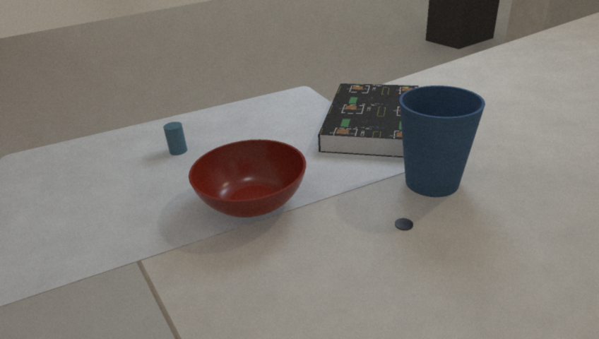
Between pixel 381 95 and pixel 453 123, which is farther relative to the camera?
pixel 381 95

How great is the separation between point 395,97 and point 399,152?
0.136 meters

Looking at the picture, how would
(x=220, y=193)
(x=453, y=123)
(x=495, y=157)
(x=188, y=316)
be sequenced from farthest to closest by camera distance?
(x=495, y=157) > (x=220, y=193) > (x=453, y=123) > (x=188, y=316)

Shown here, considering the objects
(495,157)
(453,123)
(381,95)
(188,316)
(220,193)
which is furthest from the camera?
(381,95)

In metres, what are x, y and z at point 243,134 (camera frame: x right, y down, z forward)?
(-0.086, -0.054, 0.677)

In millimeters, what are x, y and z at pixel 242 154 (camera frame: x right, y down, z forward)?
(-72, -19, 559)

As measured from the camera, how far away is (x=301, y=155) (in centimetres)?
51.6

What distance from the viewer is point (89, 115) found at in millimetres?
2376

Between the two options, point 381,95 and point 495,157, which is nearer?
point 495,157

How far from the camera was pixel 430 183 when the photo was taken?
502mm

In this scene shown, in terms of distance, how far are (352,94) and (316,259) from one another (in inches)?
13.91

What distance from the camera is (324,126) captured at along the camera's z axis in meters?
0.622

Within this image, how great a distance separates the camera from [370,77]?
260.0 centimetres

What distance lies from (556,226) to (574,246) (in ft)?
0.101

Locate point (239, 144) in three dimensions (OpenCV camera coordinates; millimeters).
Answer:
(-76, -31, 555)

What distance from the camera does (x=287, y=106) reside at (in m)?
0.758

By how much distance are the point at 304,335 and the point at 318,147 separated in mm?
301

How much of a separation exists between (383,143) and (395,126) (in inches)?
1.43

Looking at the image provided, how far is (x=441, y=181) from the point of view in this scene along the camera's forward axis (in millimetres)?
497

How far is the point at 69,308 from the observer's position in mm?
1225

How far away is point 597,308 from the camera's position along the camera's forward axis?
36.8 centimetres

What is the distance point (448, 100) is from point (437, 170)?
91mm
